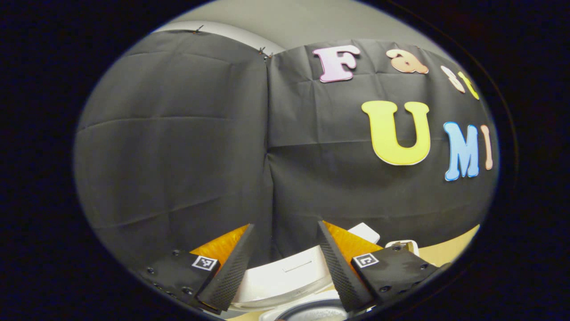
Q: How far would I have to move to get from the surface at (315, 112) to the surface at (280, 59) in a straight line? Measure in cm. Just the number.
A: 62.2
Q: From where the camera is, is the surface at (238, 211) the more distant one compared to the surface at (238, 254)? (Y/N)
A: Y
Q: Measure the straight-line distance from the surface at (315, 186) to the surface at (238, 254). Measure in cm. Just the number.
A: 61.7
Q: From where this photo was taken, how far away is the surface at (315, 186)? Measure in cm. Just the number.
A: 67.0
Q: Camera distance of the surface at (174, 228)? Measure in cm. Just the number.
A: 36.5
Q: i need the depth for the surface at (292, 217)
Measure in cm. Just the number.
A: 72.7
